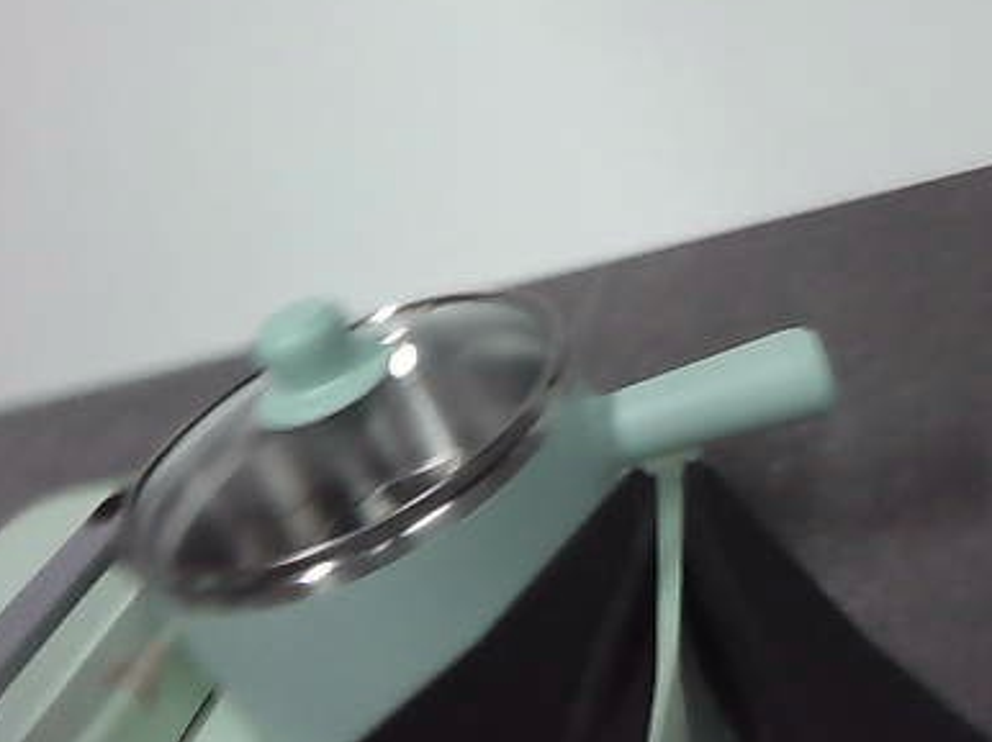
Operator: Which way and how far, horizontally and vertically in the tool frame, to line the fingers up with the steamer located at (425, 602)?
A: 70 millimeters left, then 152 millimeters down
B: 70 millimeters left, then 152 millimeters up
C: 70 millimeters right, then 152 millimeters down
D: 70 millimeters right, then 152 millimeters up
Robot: A
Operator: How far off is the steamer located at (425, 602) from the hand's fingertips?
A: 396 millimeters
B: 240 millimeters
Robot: B
